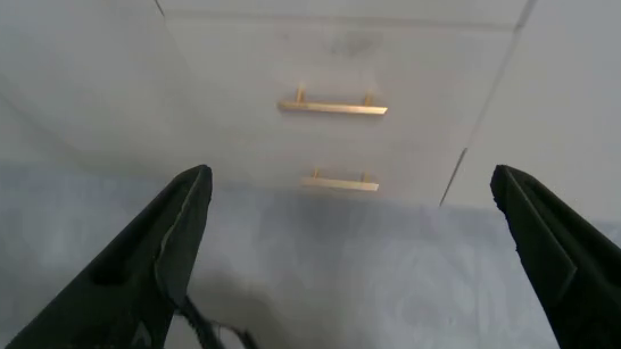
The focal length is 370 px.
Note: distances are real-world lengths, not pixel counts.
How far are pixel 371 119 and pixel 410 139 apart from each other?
75 millimetres

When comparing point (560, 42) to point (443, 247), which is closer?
point (560, 42)

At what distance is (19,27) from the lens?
488 millimetres

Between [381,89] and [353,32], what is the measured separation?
0.098m

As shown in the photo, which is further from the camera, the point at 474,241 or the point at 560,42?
the point at 474,241

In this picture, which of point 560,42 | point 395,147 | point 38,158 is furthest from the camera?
point 38,158

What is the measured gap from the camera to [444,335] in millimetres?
757

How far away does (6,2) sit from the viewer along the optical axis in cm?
45.7

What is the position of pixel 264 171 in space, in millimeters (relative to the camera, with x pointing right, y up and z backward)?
(-88, 5, -730)

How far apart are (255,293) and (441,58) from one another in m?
0.615

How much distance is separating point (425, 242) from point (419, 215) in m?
0.068

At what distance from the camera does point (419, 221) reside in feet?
2.861

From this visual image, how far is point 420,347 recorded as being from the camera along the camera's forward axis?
2.448 ft

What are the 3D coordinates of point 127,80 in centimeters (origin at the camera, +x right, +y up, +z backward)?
(-25.9, 13.4, -54.5)

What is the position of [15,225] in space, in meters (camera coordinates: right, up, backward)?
(-0.738, -0.129, -0.959)

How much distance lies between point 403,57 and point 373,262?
0.520 meters

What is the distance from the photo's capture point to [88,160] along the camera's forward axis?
31.31 inches

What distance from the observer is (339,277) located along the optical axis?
82.2 cm

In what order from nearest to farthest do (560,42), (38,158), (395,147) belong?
(560,42) → (395,147) → (38,158)

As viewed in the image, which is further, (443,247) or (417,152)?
(443,247)

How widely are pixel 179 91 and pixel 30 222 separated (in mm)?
699

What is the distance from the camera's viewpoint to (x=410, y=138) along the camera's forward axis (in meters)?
0.574

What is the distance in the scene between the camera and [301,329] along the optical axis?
30.57 inches
